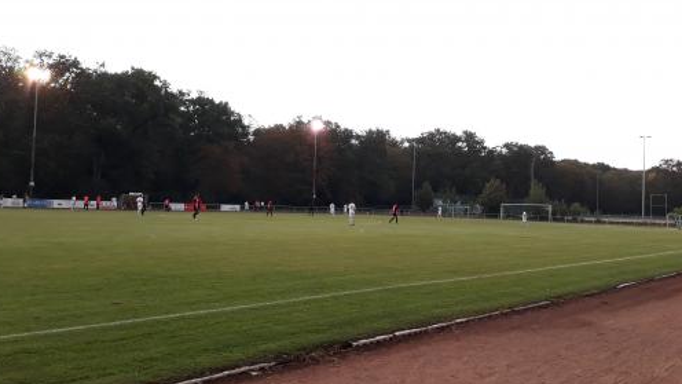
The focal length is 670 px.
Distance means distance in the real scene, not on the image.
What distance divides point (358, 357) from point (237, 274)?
22.5 feet

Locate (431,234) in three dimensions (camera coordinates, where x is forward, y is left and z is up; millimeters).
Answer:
(34710, -4659, -2206)

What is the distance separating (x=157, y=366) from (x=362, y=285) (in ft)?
22.8

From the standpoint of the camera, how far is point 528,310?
479 inches

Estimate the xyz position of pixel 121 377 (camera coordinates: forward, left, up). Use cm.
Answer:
(679, 220, -186)

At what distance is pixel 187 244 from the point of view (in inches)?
898

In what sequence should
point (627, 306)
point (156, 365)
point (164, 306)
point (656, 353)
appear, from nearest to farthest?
point (156, 365)
point (656, 353)
point (164, 306)
point (627, 306)

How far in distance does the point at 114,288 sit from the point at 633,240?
32.3 meters

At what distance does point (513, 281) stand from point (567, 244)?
1647 centimetres

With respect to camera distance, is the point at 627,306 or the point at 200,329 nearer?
the point at 200,329

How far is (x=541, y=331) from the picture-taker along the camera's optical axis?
10355 millimetres

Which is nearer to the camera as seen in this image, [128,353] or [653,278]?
[128,353]

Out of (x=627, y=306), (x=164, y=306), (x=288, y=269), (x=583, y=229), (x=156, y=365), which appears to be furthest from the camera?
(x=583, y=229)

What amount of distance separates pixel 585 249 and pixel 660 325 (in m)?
17.1

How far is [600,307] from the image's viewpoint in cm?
1285

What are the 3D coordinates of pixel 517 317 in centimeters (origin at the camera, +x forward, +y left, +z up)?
(1140, -300, -212)

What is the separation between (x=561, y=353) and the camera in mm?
8786

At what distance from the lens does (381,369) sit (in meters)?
7.66

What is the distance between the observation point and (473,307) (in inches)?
467

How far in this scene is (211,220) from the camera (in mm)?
46346

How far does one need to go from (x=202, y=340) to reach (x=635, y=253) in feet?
73.0

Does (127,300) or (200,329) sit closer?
(200,329)

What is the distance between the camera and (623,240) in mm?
36835
